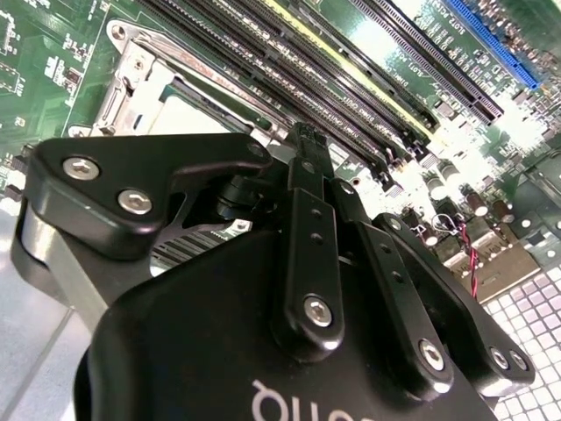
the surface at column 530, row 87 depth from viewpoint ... 14 cm
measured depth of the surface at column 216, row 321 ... 6 cm
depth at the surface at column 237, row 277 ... 8 cm
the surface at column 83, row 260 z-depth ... 7 cm
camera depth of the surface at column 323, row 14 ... 13 cm
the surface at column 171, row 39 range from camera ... 14 cm
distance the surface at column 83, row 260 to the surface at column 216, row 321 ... 3 cm
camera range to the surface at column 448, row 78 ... 14 cm
